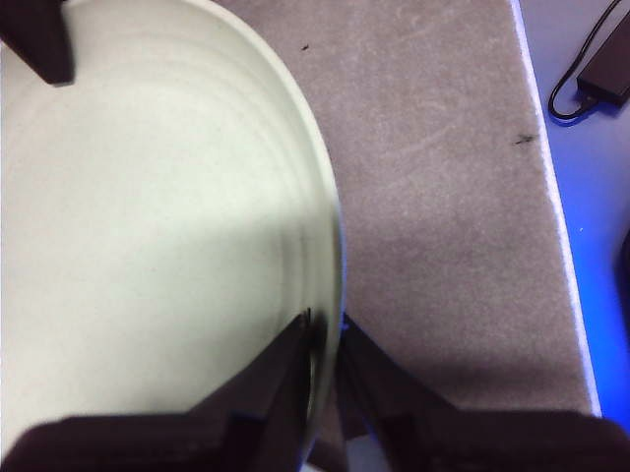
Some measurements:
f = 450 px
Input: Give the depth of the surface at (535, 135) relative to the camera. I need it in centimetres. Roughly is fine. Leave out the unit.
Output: 22
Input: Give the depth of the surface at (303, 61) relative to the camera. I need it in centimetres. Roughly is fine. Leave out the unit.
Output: 31
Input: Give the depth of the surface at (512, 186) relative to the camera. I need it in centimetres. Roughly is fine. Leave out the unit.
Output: 22
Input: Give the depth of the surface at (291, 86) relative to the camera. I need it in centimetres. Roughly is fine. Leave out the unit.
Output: 14
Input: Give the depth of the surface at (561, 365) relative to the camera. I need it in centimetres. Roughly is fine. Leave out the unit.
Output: 20
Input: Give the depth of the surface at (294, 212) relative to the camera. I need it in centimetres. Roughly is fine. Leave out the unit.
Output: 15
